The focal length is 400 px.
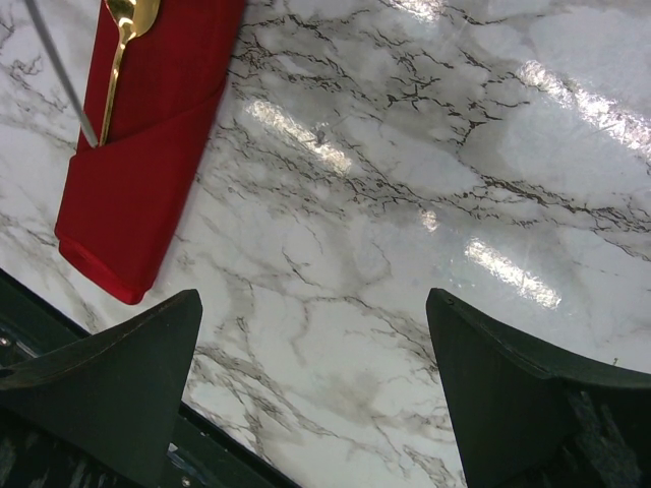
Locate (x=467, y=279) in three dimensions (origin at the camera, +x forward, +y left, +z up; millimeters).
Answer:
(222, -77, -18)

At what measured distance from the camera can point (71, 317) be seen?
1.197 ft

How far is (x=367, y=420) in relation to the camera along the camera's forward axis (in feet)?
0.95

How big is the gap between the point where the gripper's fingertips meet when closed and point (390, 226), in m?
0.09

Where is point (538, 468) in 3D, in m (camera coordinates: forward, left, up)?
(0.073, -0.039, -0.041)

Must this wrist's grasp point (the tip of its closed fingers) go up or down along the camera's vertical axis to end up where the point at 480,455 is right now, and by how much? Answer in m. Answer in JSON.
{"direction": "down", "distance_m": 0.033}

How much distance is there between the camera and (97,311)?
0.35 metres

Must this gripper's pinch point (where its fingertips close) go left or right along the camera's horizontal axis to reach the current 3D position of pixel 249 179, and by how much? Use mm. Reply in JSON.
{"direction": "left", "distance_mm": 42}

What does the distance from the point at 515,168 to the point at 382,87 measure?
0.07m

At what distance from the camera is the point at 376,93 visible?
0.20 metres

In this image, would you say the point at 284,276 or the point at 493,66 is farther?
the point at 284,276

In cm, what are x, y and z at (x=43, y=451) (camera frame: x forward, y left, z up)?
(6.8, 4.9, -3.5)

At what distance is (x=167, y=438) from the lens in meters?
0.12

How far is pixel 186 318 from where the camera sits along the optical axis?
135 mm

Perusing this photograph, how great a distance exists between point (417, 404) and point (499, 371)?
199 mm

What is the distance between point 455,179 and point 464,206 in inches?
0.61

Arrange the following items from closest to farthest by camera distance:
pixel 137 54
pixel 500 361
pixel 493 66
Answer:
pixel 500 361, pixel 493 66, pixel 137 54

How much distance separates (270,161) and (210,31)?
0.238 feet

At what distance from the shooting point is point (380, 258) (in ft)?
0.77

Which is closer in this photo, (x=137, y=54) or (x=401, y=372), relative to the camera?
(x=137, y=54)

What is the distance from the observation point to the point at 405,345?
0.25m

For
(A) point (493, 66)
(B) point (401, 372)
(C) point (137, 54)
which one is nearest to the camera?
(A) point (493, 66)

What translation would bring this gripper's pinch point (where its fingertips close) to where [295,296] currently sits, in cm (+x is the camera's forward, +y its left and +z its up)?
(11.8, 1.6, -1.4)

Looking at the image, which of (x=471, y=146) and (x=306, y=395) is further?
(x=306, y=395)

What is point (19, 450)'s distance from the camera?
63 mm

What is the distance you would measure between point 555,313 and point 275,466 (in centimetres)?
26.8

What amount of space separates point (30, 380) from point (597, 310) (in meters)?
0.23
